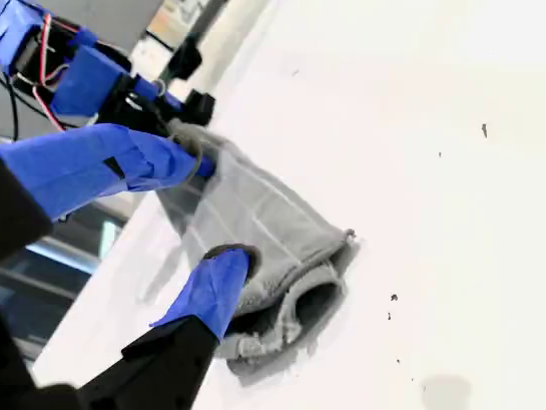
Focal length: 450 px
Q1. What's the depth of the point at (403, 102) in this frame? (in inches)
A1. approx. 11.2in

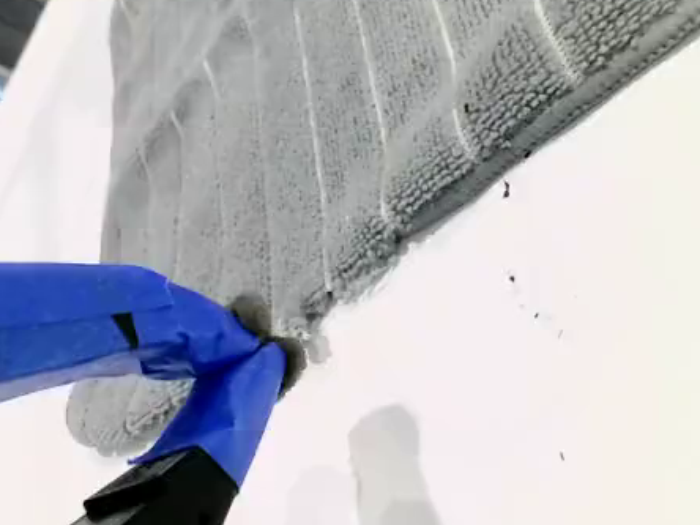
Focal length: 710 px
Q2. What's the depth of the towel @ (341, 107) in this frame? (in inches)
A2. approx. 8.1in

